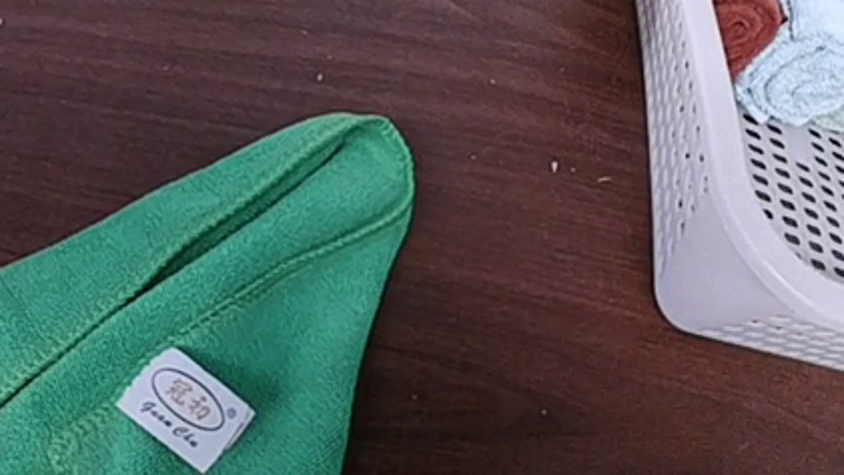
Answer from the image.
Query: How much is the width of the white label?
Result: 34 millimeters
Query: What's the depth to the white label?
Result: 190 millimeters
